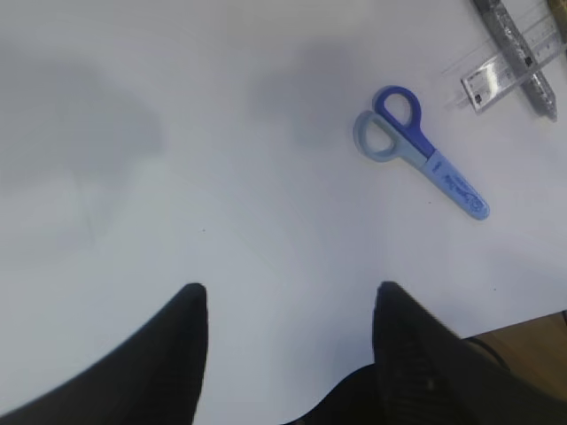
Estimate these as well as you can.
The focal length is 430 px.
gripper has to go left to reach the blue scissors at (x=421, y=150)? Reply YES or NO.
NO
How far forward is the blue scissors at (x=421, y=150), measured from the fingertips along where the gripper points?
6.7in
